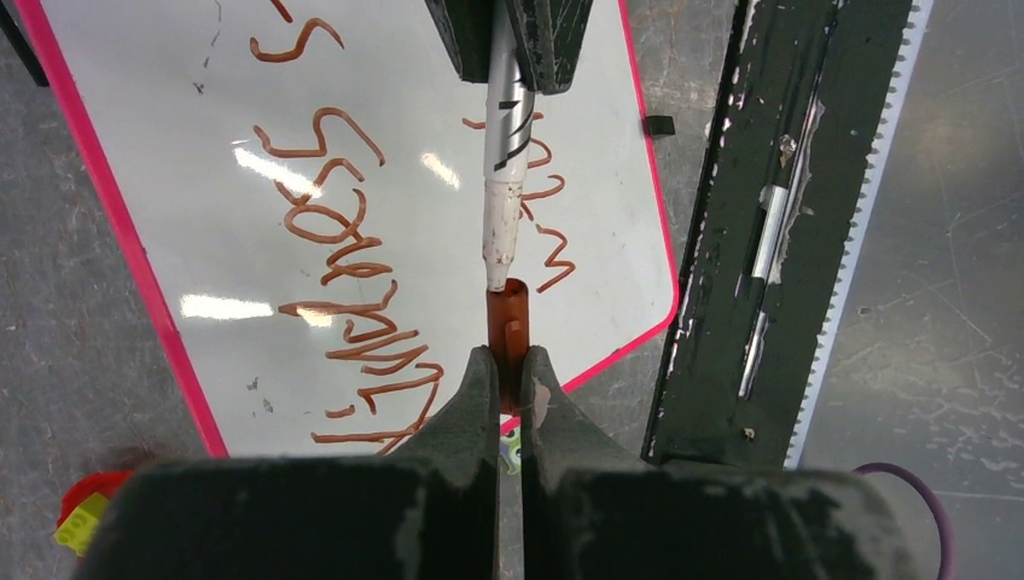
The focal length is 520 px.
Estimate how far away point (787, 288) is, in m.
0.402
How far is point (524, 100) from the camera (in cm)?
10.4
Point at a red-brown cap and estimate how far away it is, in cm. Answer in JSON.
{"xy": [507, 314], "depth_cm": 13.0}
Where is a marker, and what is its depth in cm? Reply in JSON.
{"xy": [504, 206], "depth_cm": 11.6}
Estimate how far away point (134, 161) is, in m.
0.173
